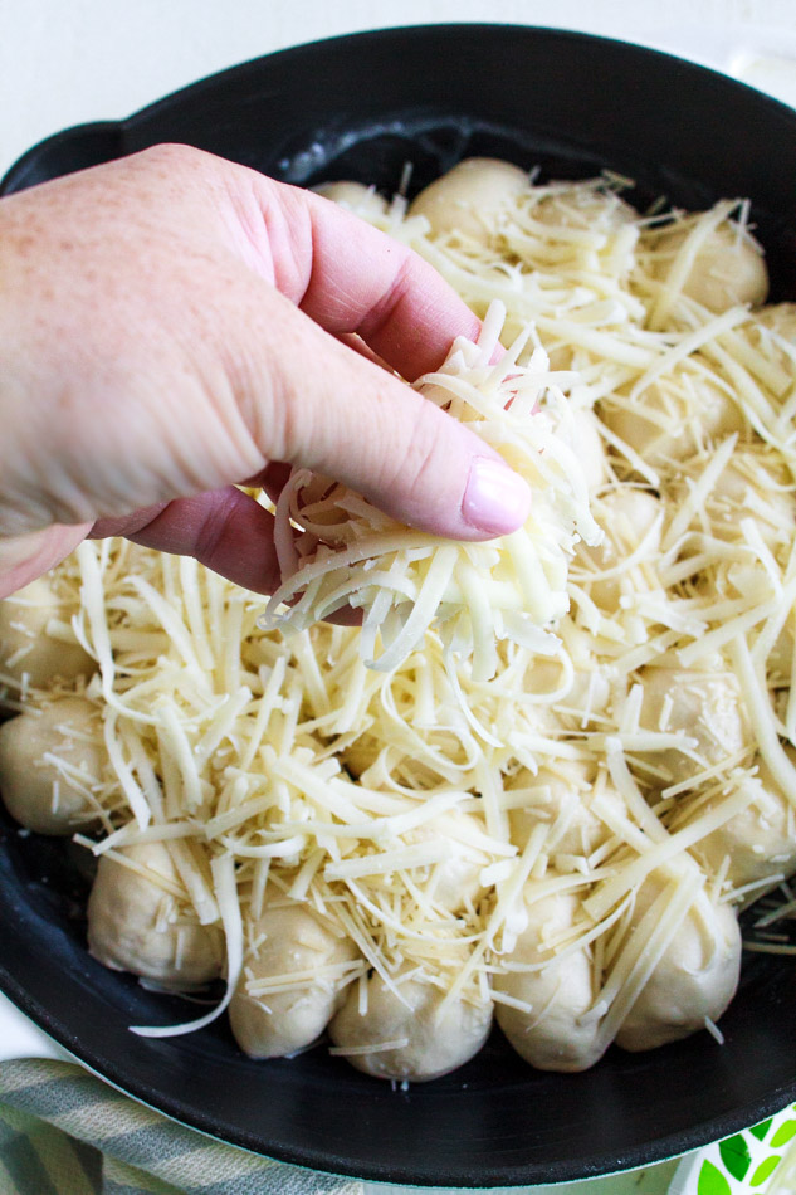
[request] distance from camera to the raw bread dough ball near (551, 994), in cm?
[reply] around 32.6 cm
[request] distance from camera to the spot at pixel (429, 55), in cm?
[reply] around 40.6 cm
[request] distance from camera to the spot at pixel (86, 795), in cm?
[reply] around 34.8 cm
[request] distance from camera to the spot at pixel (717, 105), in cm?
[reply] around 39.3 cm
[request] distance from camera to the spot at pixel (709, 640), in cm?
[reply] around 34.2 cm
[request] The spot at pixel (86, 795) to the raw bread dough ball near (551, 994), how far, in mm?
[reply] around 121 mm
